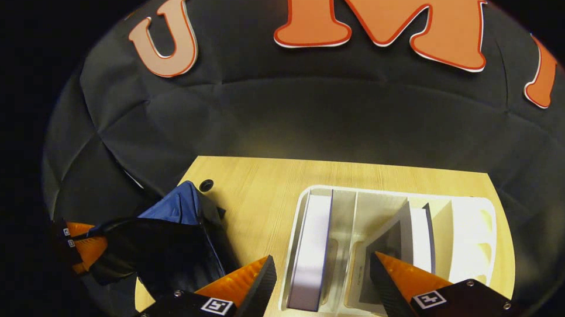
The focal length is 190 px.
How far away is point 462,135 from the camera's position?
30.0 cm

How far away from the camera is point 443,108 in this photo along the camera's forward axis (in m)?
0.27

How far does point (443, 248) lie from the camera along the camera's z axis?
0.625 feet

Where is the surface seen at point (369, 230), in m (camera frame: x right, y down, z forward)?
(0.174, 0.166, 0.322)

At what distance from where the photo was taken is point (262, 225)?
42.2 centimetres

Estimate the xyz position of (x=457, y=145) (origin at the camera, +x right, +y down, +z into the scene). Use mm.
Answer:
(455, -60, 334)

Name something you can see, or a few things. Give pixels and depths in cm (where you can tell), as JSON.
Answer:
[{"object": "pale wood desk", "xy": [255, 197], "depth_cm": 49.1}, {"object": "rack", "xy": [481, 237]}, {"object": "bag", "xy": [174, 243]}]

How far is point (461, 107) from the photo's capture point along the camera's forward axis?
0.24 m

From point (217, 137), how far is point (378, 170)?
0.49 m

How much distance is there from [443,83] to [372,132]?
219 millimetres

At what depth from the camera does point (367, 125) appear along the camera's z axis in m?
0.39

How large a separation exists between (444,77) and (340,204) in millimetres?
337

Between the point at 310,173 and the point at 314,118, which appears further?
the point at 310,173

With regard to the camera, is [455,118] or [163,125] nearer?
[455,118]

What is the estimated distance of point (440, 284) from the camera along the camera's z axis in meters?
0.05

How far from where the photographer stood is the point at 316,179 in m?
0.50

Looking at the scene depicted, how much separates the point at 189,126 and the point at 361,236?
1.798 ft

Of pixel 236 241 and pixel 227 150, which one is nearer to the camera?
pixel 236 241
